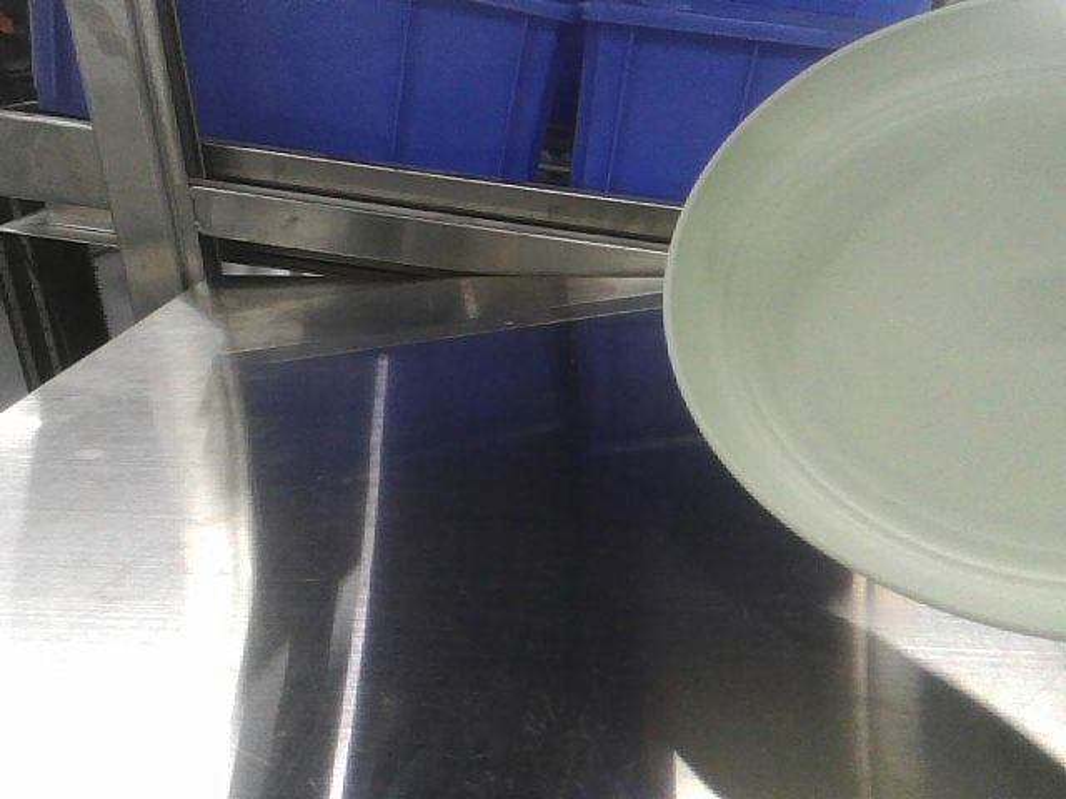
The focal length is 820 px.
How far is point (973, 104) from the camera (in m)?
0.303
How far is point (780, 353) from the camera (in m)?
0.281
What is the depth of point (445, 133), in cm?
76.0
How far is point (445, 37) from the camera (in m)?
0.728
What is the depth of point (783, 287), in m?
0.295
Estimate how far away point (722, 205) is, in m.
0.302
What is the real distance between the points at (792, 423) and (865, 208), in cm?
9.2
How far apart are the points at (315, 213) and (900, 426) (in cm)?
52.7
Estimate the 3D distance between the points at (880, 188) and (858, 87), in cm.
4.1
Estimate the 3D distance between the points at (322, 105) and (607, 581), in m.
0.587
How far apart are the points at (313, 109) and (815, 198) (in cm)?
56.3
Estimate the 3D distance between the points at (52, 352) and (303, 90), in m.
1.143
